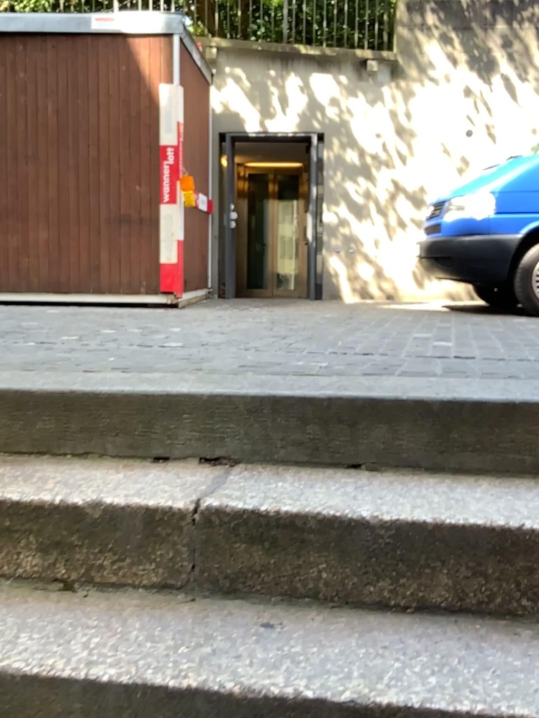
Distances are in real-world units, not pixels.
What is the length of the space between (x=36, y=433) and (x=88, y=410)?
0.13 metres

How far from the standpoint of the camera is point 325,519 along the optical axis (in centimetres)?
144

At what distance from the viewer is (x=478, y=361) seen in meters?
2.15

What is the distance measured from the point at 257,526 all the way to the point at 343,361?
877 mm

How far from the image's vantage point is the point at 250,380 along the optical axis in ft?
6.42

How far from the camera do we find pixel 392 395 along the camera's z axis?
172 cm

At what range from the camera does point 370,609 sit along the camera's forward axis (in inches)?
56.3

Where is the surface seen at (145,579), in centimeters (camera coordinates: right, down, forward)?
(-23, 41, 153)

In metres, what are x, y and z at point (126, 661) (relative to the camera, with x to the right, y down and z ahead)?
(-0.22, 0.46, 1.27)

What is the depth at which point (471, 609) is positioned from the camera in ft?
4.60

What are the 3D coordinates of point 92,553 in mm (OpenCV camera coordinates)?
(-331, 364, 1541)

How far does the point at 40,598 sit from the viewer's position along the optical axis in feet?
4.89

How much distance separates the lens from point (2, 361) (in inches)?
90.9

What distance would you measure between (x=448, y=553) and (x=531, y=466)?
1.13 feet

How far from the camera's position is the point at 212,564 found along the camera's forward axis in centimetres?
150
